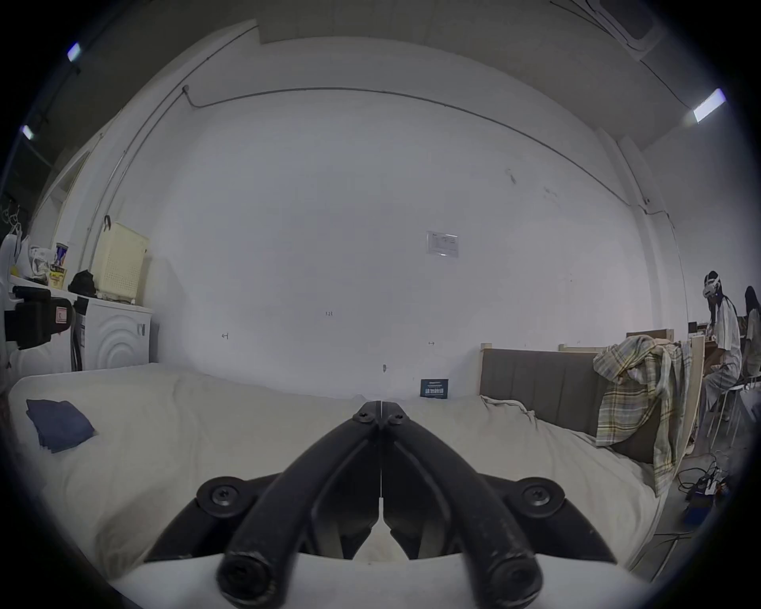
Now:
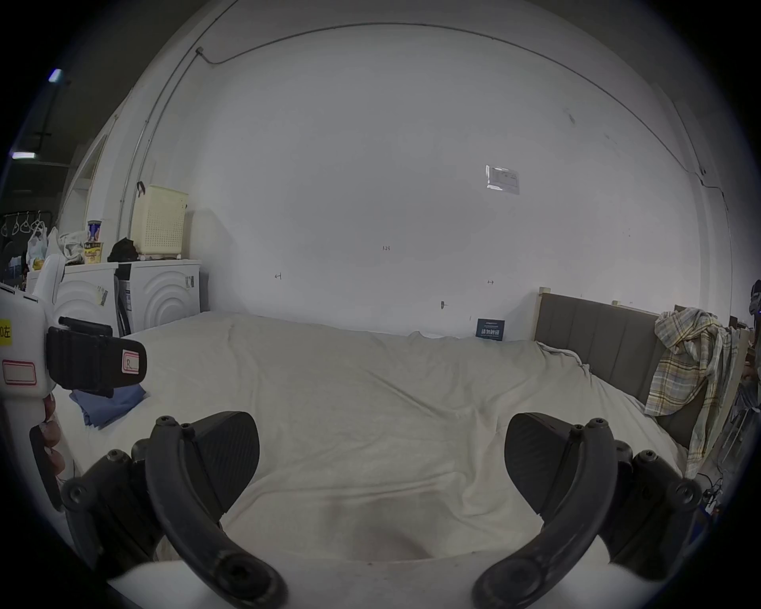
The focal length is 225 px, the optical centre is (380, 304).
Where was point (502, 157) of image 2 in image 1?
[443, 221]
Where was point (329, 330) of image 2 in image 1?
[272, 392]
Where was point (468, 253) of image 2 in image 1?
[408, 316]
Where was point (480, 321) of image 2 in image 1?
[424, 381]
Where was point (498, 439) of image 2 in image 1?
hidden
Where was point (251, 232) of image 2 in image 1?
[203, 289]
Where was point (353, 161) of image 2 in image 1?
[303, 227]
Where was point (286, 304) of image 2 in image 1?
[232, 364]
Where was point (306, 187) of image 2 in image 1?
[257, 249]
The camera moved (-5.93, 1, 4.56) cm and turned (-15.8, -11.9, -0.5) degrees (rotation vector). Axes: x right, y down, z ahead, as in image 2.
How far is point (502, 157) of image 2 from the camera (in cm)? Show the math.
In image 1: (443, 221)
Lens distortion: too large to triangulate
Estimated depth ≈ 107.0 cm
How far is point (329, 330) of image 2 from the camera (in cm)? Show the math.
In image 1: (272, 392)
Lens distortion: too large to triangulate
Estimated depth ≈ 113.1 cm
